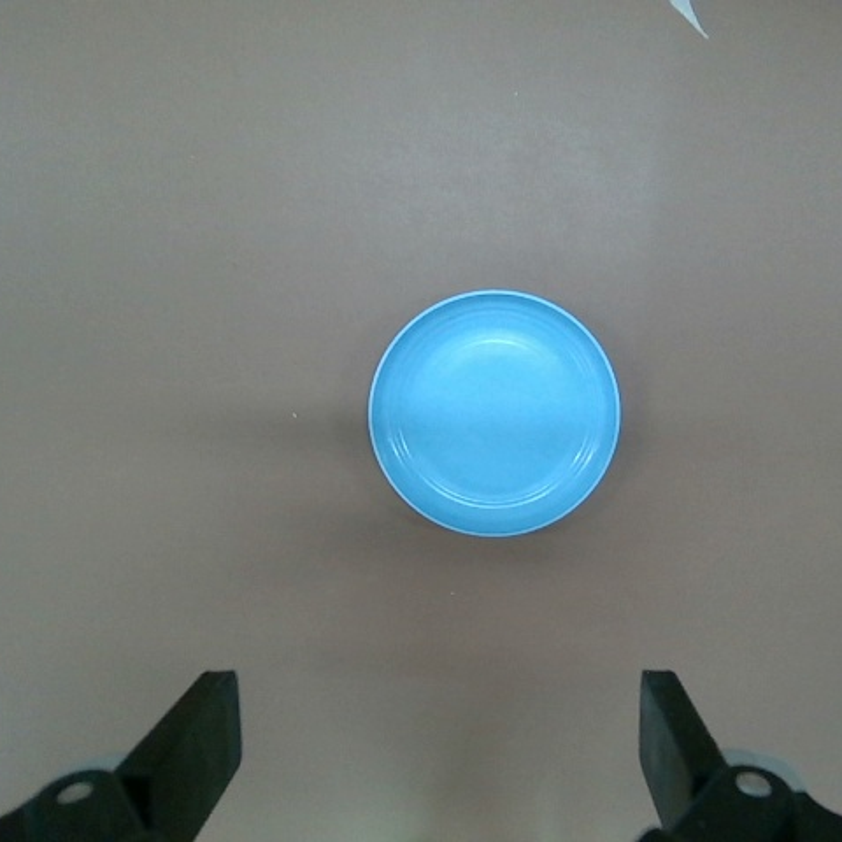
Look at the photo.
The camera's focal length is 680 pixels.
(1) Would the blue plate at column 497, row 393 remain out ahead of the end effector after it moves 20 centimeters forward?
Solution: Yes
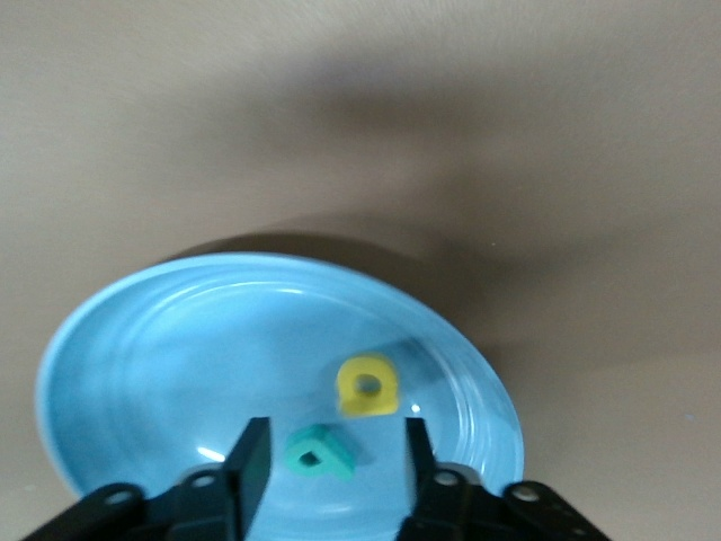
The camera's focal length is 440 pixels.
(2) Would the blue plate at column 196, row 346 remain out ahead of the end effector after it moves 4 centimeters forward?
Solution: No
